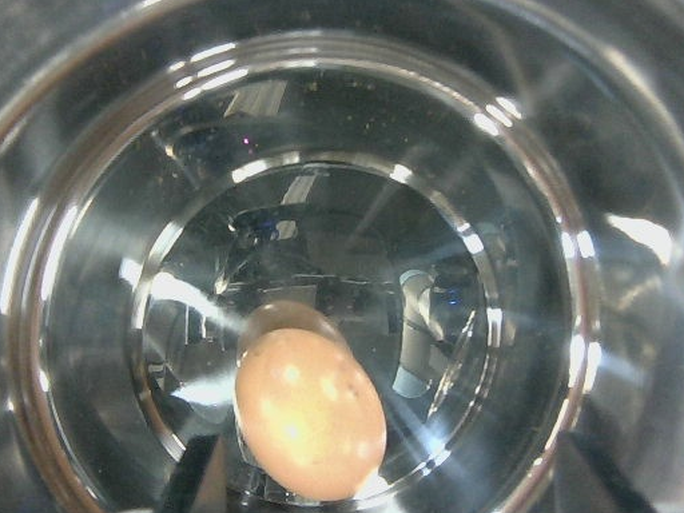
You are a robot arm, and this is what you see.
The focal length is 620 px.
Which way is the egg @ (305,400) from the fingertips, left or right, and how far? No need to be exact. Tell me briefly.
Answer: 2 cm to the left or so.
I want to know how far the egg @ (305,400) is from the camera. No need to be exact. Answer in a sentence.
Answer: The camera is 19 cm from the egg @ (305,400).
